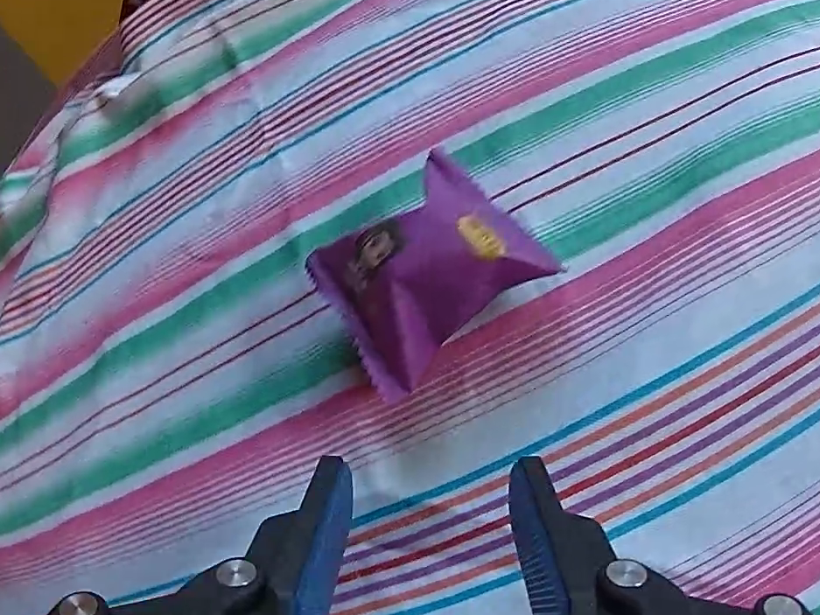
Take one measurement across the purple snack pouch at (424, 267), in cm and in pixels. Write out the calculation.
Real span ≈ 5.2 cm
Opposite edges: (349, 328), (498, 208)
Span in pixels = √((498 - 349)² + (328 - 208)²) = 191 px
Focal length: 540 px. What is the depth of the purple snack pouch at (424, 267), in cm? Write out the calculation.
Depth = focal length · real span / span in pixels = 540 · 5.2 / 191 = 14.7 cm
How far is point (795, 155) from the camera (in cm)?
14.2
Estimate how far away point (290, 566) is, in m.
0.082
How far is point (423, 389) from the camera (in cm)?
15.9
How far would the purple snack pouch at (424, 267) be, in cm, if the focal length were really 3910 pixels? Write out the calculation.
Depth = focal length · real span / span in pixels = 3910 · 5.2 / 191 = 106.5 cm
